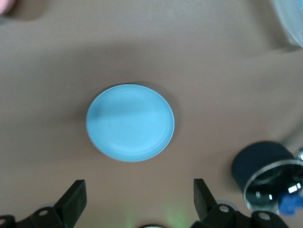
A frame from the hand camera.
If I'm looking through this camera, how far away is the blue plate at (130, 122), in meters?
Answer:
0.436m
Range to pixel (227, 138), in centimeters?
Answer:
46.7cm
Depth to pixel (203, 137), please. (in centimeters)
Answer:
46.4cm
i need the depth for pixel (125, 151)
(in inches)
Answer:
18.3in
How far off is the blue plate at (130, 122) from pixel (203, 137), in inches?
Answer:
7.4in
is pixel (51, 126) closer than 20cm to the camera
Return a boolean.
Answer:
false
